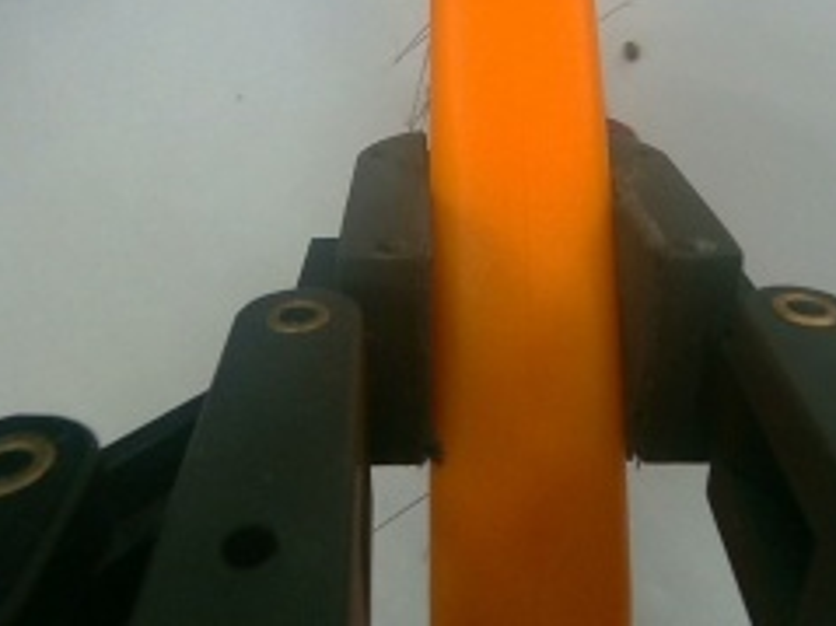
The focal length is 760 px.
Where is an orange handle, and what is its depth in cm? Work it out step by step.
Position in the image: (529, 470)
Edge pixels: (435, 206), (610, 206)
Size in the image = 610 − 435 = 175 px
True size ≈ 2.0 cm
Depth = focal length × true size ÷ size in the image = 760 × 2.0 ÷ 175 = 8.7 cm
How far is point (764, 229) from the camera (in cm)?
19.7
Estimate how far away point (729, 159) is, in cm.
20.7
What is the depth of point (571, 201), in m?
0.084
